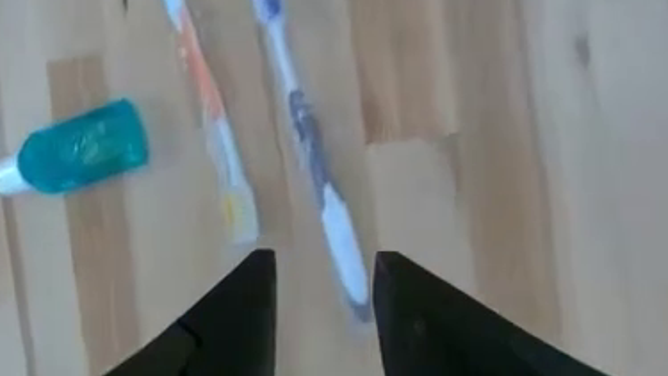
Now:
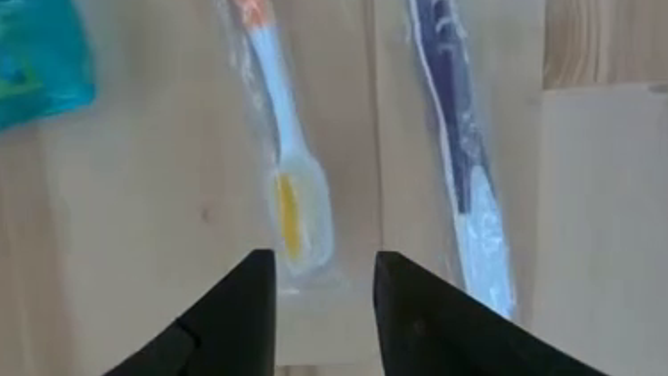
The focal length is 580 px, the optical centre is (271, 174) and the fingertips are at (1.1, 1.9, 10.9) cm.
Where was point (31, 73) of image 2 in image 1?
[117, 149]
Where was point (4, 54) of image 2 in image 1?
[106, 141]
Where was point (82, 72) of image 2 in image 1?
[140, 147]
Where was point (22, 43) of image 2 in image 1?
[114, 136]
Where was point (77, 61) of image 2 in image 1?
[137, 142]
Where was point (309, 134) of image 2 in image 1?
[244, 173]
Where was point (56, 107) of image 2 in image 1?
[130, 166]
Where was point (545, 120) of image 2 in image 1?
[369, 159]
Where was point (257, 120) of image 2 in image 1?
[219, 167]
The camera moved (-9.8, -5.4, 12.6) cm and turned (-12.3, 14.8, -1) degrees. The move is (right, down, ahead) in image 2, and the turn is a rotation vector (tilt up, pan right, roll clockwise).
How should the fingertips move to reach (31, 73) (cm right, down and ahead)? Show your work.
Same point in image 1: (117, 149)
Lens distortion: small
Without the rotation = (117, 149) rotated by (12.3, -14.8, 1) degrees = (-68, 5)
Disparity in x = -68 − 31 = -99 px
Pixels from centre = -68 − 271 = -339 px
Depth = (focal length × move right − pixels from centre × move ahead) / disparity = (580 × (-9.8) − (-339) × 12.6) / (-99) = (-5684 − (-4271.4)) / (-99) = -1412.6 / (-99) = 14.3 cm
Right of the camera = (x − centre x) × depth / focal length = (31 − 271) × 14.3 / 580 = -5.9 cm
Down from the camera = (y − centre y) × depth / focal length = (73 − 174) × 14.3 / 580 = -2.5 cm
Offset = (right, down, depth) − fingertips = (-5.9, -2.5, 14.3) − (1.1, 1.9, 10.9) = (-7.0, -4.4, 3.4) cm
If I closed now, would that point be between the fingertips? no
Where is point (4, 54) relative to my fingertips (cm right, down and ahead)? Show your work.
Same point in image 1: (106, 141)
Lens distortion: small
Without the rotation = (106, 141) rotated by (12.3, -14.8, 1) degrees = (-83, -5)
Disparity in x = -83 − 4 = -87 px
Pixels from centre = -83 − 271 = -354 px
Depth = (focal length × move right − pixels from centre × move ahead) / disparity = (580 × (-9.8) − (-354) × 12.6) / (-87) = (-5684 − (-4460.4)) / (-87) = -1223.6 / (-87) = 14.1 cm
Right of the camera = (x − centre x) × depth / focal length = (4 − 271) × 14.1 / 580 = -6.5 cm
Down from the camera = (y − centre y) × depth / focal length = (54 − 174) × 14.1 / 580 = -2.9 cm
Offset = (right, down, depth) − fingertips = (-6.5, -2.9, 14.1) − (1.1, 1.9, 10.9) = (-7.6, -4.8, 3.2) cm
If I closed now, would that point be between the fingertips? no
